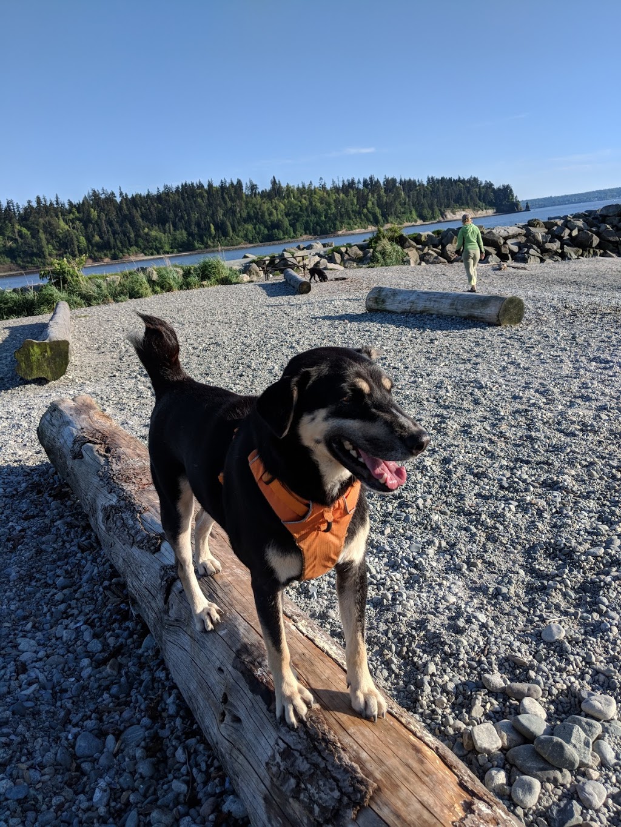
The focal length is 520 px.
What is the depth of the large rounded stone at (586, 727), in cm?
263.7
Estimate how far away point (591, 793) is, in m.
2.324
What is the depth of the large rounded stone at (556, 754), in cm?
249.2
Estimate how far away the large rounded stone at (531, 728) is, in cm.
267.4
